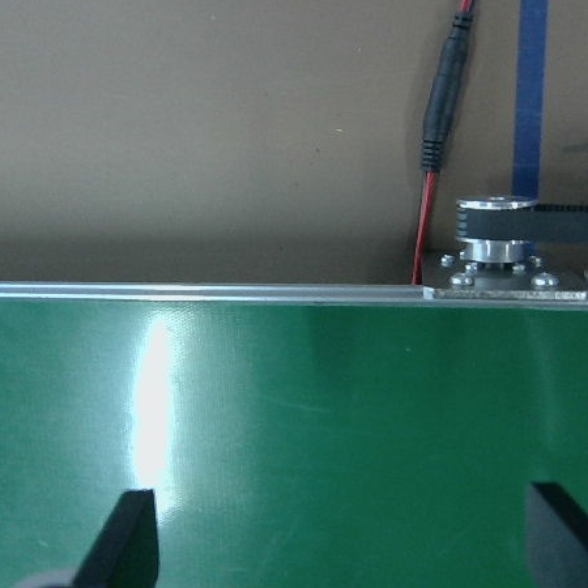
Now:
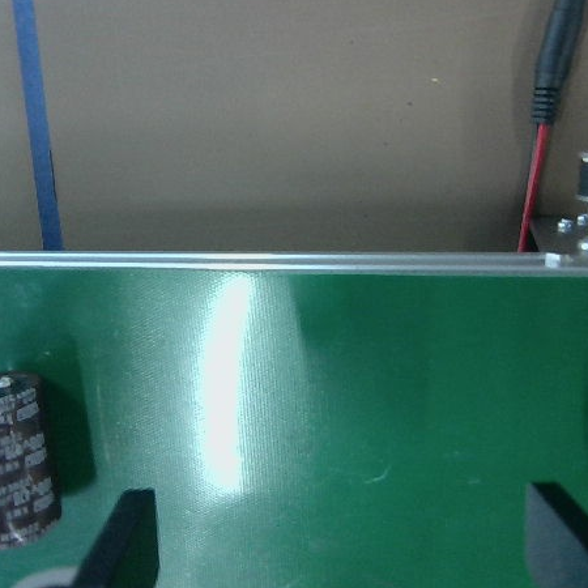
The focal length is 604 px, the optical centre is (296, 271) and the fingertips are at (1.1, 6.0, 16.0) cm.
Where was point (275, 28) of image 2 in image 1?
[196, 78]
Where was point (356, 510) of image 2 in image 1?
[302, 512]
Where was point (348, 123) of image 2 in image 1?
[263, 165]
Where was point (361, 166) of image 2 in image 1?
[276, 204]
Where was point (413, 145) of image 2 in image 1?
[321, 186]
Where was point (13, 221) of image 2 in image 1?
out of view
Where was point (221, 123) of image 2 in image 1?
[149, 162]
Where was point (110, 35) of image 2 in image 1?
[42, 79]
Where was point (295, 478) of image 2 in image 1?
[245, 485]
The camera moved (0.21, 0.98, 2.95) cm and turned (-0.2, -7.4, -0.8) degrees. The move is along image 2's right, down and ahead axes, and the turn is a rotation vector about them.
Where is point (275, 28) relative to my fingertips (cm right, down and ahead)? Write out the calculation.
In image 1: (196, 78)
Lens distortion: small
Corrected for the turn = (196, 78) rotated by (0.2, 7.4, 0.8) degrees = (278, 77)
Parallax in y = 77 − 28 = 49 px
Pixels from centre = 77 − 271 = -194 px
Depth = (focal length × move down − pixels from centre × move ahead) ÷ parallax = (604 × 0.98 − (-194) × 2.95) ÷ 49 = (591.92 − (-572.3)) ÷ 49 = 1164.22 ÷ 49 = 23.8 cm
Right of the camera = (x − centre x) × depth ÷ focal length = (275 − 296) × 23.8 ÷ 604 = -0.8 cm
Down from the camera = (y − centre y) × depth ÷ focal length = (28 − 271) × 23.8 ÷ 604 = -9.6 cm
Offset = (right, down, depth) − fingertips = (-0.8, -9.6, 23.8) − (1.1, 6.0, 16.0) = (-1.9, -15.6, 7.8) cm
Between the fingers? no
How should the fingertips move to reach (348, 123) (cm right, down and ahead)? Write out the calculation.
In image 1: (263, 165)
Lens distortion: small
Corrected for the turn = (263, 165) rotated by (0.2, 7.4, 0.8) degrees = (343, 163)
Parallax in y = 163 − 123 = 40 px
Pixels from centre = 163 − 271 = -108 px
Depth = (focal length × move down − pixels from centre × move ahead) ÷ parallax = (604 × 0.98 − (-108) × 2.95) ÷ 40 = (591.92 − (-318.6)) ÷ 40 = 910.52 ÷ 40 = 22.8 cm
Right of the camera = (x − centre x) × depth ÷ focal length = (348 − 296) × 22.8 ÷ 604 = 2.0 cm
Down from the camera = (y − centre y) × depth ÷ focal length = (123 − 271) × 22.8 ÷ 604 = -5.6 cm
Offset = (right, down, depth) − fingertips = (2.0, -5.6, 22.8) − (1.1, 6.0, 16.0) = (0.9, -11.6, 6.8) cm
Between the fingers? no
